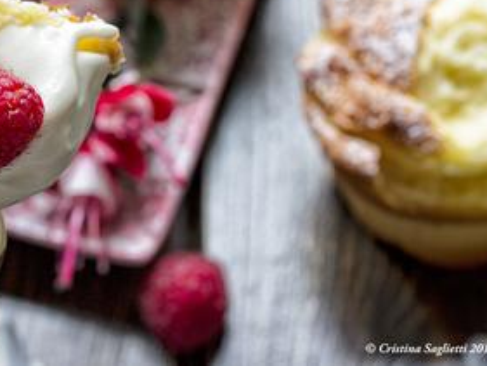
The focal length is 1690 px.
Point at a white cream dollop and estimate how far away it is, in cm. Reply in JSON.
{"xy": [33, 66], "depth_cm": 27.8}
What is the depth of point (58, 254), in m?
0.403
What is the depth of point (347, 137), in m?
0.371
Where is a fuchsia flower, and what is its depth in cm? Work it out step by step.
Location: (110, 163)
Edges: (56, 283), (151, 84)
Apparent span = sqrt((151 - 56)^2 + (283 - 84)^2) = 221 px
Physical span: about 5.2 cm
Depth = focal length * physical span / apparent span = 1690 * 5.2 / 221 = 39.8 cm
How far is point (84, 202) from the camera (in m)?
0.393
